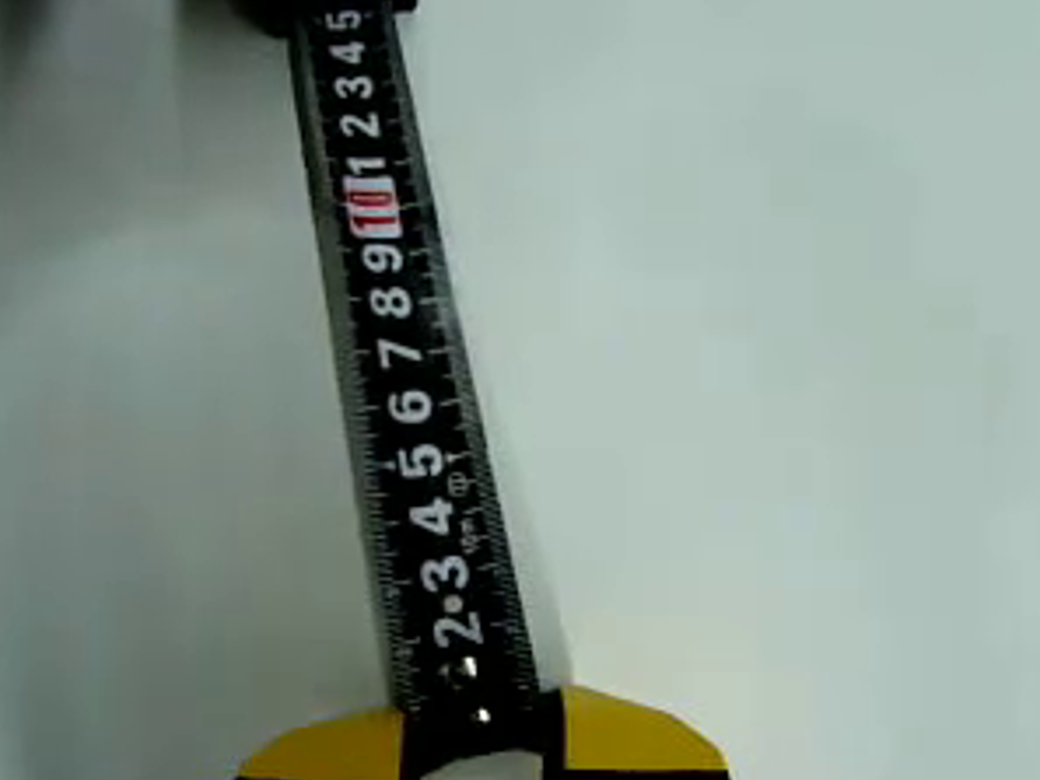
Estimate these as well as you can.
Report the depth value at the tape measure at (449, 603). Depth: 111 mm.
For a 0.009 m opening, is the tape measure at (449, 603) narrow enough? no
